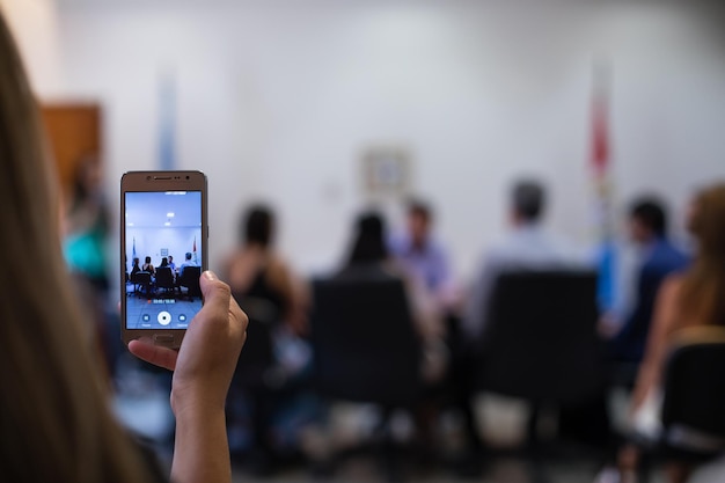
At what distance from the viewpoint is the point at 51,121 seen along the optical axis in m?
7.29

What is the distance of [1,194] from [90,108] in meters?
7.24

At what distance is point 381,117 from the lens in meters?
7.18

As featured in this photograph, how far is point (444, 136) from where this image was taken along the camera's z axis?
714cm

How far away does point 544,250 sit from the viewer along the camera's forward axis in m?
3.96

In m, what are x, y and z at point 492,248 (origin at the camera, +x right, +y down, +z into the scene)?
(0.63, 0.03, 3.89)

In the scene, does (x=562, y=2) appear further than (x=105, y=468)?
Yes

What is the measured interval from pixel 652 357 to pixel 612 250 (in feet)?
12.6

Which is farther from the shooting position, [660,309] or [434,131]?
[434,131]

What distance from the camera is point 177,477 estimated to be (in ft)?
2.55

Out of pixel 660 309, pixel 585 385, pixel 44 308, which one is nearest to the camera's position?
pixel 44 308

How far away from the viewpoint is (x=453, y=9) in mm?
7211

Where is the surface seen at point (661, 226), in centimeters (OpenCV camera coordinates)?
(158, -8, 425)

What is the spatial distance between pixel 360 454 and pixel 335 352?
2.52ft

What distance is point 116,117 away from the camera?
7.22 meters

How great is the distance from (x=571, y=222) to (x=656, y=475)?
3.52m

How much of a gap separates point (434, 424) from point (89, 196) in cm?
382

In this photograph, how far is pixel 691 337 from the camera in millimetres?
2477

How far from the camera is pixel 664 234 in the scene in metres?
4.26

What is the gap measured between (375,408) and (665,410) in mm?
2282

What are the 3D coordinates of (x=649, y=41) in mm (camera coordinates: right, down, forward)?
(2533, -1770, 7129)

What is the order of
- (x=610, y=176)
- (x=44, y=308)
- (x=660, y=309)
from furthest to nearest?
(x=610, y=176) > (x=660, y=309) > (x=44, y=308)

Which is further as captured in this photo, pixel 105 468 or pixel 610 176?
pixel 610 176
